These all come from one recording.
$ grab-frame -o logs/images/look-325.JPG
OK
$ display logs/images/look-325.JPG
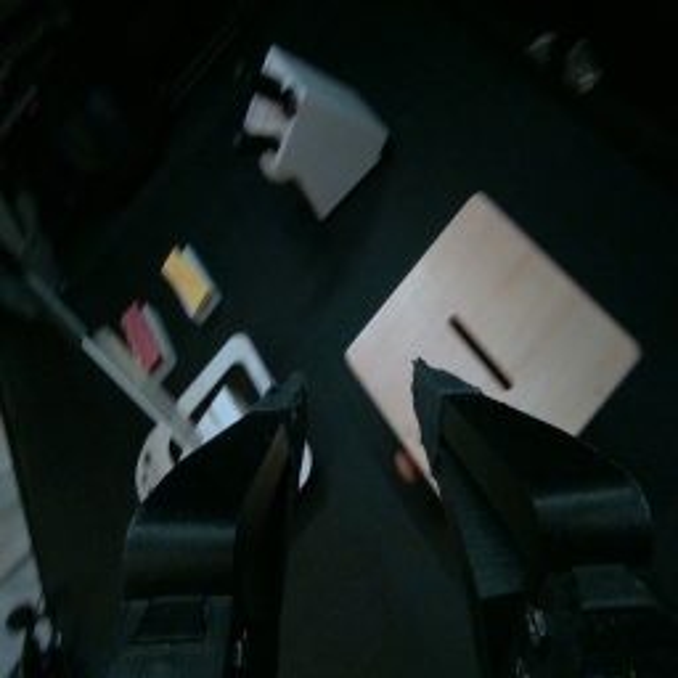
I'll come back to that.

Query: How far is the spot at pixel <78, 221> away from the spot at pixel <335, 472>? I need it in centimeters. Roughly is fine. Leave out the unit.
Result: 50
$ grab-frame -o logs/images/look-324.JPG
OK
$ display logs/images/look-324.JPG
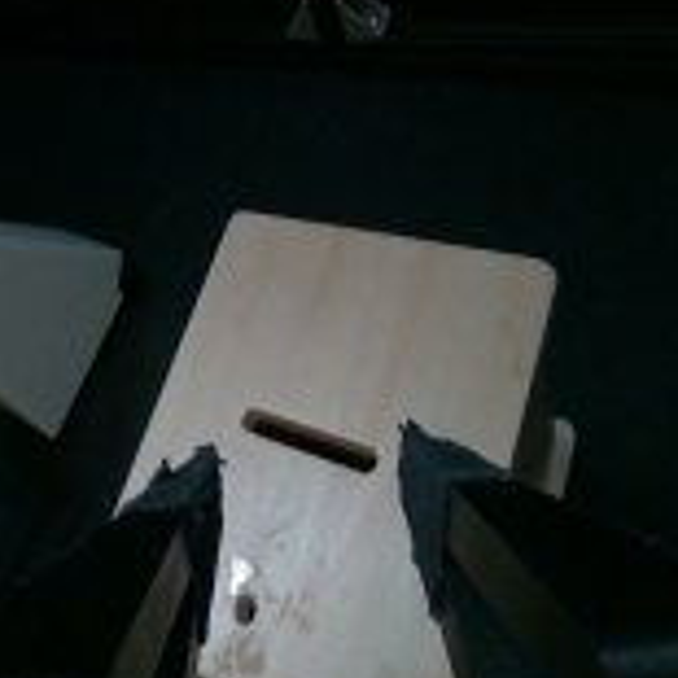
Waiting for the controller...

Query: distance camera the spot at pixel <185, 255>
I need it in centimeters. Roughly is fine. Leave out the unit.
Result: 45
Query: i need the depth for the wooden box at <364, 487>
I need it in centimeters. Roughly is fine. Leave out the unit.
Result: 24
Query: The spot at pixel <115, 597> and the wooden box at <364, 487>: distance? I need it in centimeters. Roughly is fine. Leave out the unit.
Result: 16
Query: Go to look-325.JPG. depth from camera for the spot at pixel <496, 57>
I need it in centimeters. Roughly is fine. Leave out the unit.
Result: 46
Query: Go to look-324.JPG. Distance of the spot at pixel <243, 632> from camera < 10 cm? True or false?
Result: False
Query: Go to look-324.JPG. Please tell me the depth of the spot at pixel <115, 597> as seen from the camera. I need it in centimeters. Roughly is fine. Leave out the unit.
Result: 9
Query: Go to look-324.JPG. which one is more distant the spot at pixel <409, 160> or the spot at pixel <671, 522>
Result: spot at pixel <409, 160>
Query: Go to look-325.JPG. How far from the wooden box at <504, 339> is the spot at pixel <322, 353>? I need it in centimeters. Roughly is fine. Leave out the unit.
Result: 20
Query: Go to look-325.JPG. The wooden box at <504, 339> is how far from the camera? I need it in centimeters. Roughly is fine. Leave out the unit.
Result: 29
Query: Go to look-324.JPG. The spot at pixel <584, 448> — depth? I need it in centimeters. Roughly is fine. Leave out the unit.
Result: 32
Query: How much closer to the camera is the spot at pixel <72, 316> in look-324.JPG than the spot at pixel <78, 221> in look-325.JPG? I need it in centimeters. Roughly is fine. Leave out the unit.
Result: 19
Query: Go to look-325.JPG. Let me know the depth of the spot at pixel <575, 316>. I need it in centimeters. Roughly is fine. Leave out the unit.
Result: 28
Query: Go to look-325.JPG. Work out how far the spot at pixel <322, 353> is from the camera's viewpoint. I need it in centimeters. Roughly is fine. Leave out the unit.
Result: 43
